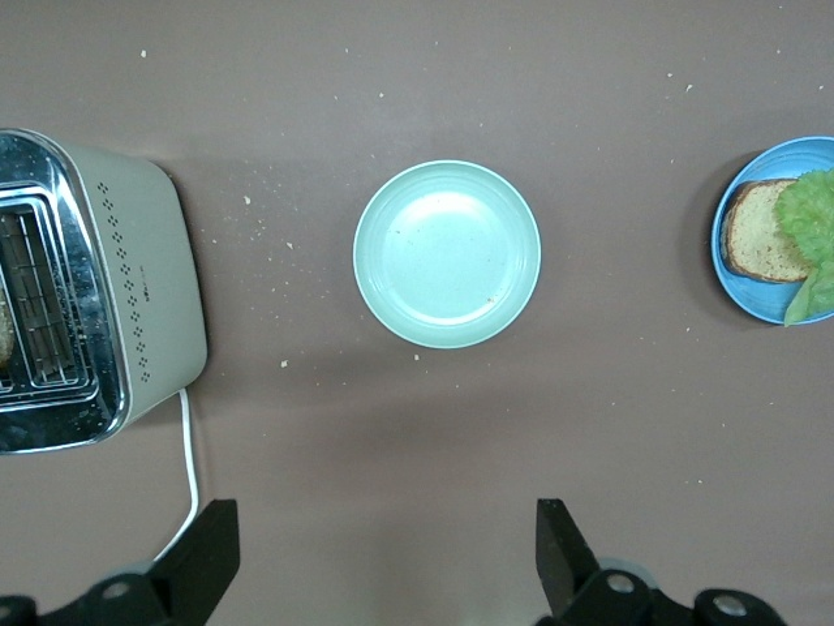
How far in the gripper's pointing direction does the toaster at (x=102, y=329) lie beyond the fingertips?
roughly 22.5 cm

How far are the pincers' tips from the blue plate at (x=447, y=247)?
roughly 41.2 cm

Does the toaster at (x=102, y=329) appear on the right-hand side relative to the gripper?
nope

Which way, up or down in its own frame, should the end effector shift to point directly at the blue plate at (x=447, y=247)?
up

